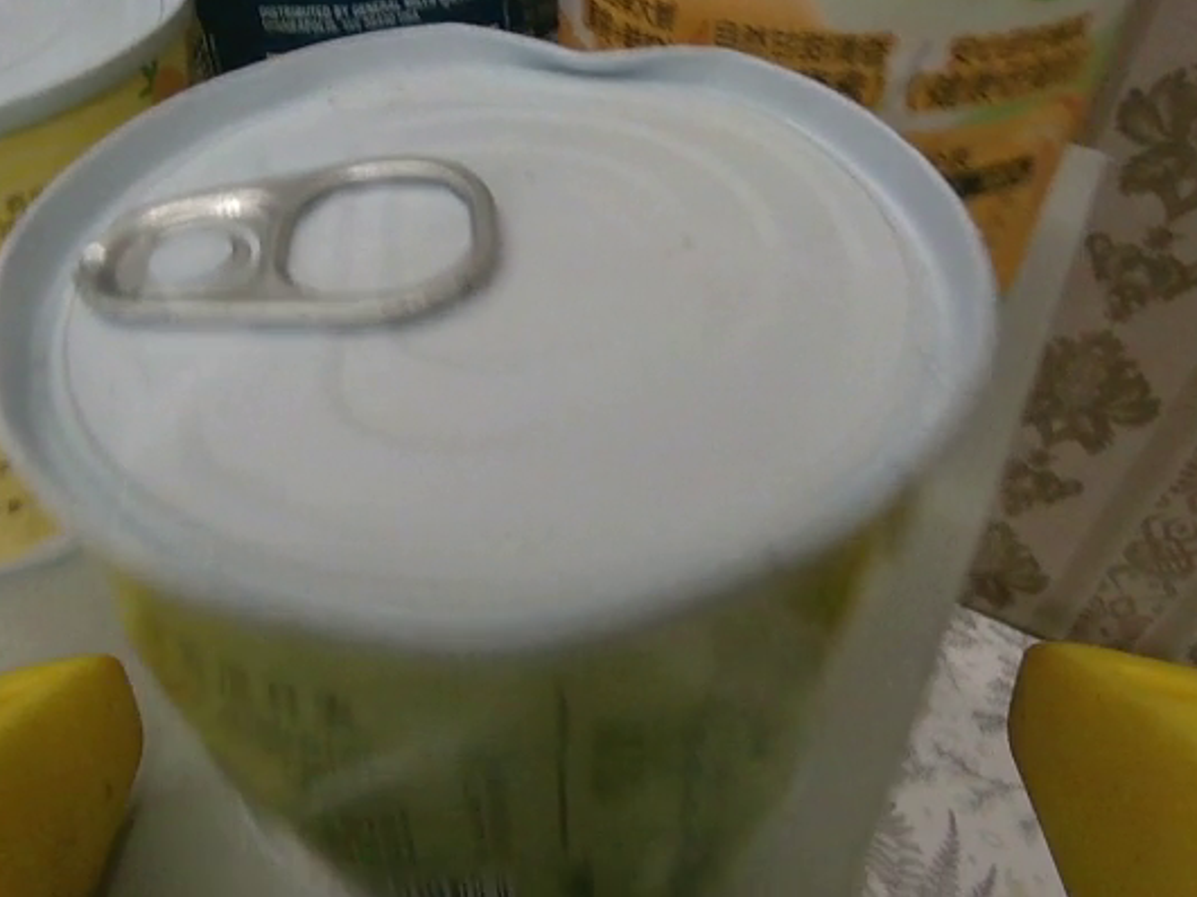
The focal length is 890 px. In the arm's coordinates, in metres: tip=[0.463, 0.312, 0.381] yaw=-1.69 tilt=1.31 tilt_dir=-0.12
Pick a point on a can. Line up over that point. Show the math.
Can: pixel (3, 37)
Where the gripper would land: (575, 694)
Error right in the image ≈ -0.065 m
Error up in the image ≈ 0.052 m
Image right, in the arm's axes = (cos(yaw), sin(yaw)) = (cos(-1.69), sin(-1.69)) = (-0.119, -0.993)
Image up, in the arm's axes = (-sin(yaw), cos(yaw)) = (0.993, -0.119)
Move = error right · image right + error up · image up = -0.065 · (-0.119, -0.993) + 0.052 · (0.993, -0.119) = (0.059, 0.058) m
New position = tip + move = (0.463, 0.312) + (0.059, 0.058) = (0.522, 0.370) m
Length of the move = √(0.059² + 0.058²) = 0.083 m
Lined up to begin with (within 0.02 m)? 0.083 ≥ 0.02, so no
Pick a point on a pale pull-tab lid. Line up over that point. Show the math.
Pale pull-tab lid: pixel (254, 290)
Where the gripper would land: (575, 694)
Error right in the image ≈ -0.024 m
Error up in the image ≈ 0.004 m
Image right, in the arm's axes = (cos(yaw), sin(yaw)) = (cos(-1.69), sin(-1.69)) = (-0.119, -0.993)
Image up, in the arm's axes = (-sin(yaw), cos(yaw)) = (0.993, -0.119)
Move = error right · image right + error up · image up = -0.024 · (-0.119, -0.993) + 0.004 · (0.993, -0.119) = (0.007, 0.023) m
New position = tip + move = (0.463, 0.312) + (0.007, 0.023) = (0.470, 0.335) m
Length of the move = √(0.007² + 0.023²) = 0.024 m
Lined up to begin with (within 0.02 m)? 0.024 ≥ 0.02, so no
